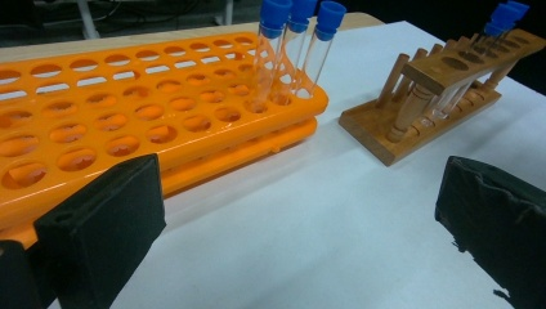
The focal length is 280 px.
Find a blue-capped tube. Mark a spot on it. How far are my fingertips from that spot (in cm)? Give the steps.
Where the fingertips would meet: pixel (296, 173), depth ≈ 11.4 cm
Blue-capped tube: pixel (268, 48), depth ≈ 16.7 cm
Ahead = object depth - fingertip depth = 16.7 - 11.4 = 5.3 cm
Right of the fingertips ≈ -1.2 cm
Down from the fingertips ≈ -7.1 cm
Total distance = sqrt(ahead^2 + right^2 + down^2) = sqrt(5.3^2 + (-1.2)^2 + (-7.1)^2) = 8.9 cm
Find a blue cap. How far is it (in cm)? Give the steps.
Position in the image: (329, 12)
Opposite edges: (317, 17), (339, 25)
Size in the image = sqrt((339 - 317)^2 + (25 - 17)^2) = 23 px
Actual size ≈ 1.4 cm
Distance = focal length * actual size / size in the image = 280 * 1.4 / 23 = 17.0 cm
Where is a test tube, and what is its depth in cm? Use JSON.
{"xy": [325, 28], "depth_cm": 17.6}
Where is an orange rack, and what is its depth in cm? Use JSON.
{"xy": [101, 107], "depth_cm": 17.6}
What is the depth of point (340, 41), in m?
0.42
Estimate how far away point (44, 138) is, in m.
0.15
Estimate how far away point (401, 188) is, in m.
0.24
